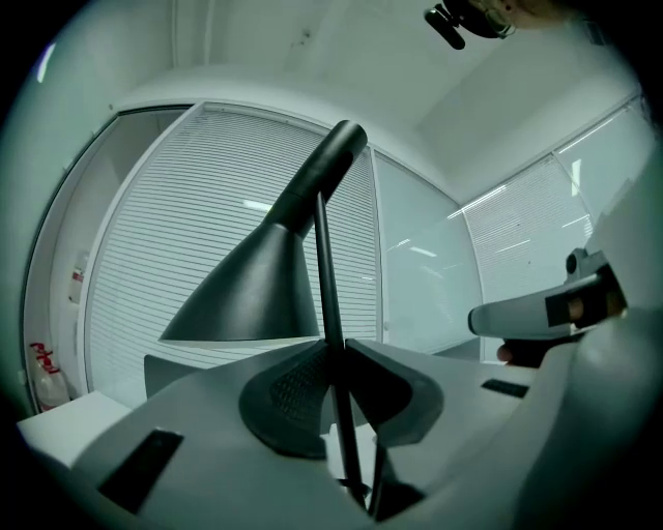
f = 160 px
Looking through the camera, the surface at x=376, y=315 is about 25 in away.
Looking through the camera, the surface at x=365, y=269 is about 27 in away.
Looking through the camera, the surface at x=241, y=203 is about 21 in away.
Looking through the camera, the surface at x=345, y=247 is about 26 in away.
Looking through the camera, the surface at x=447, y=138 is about 48 in away.
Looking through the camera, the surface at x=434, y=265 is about 35 in away.
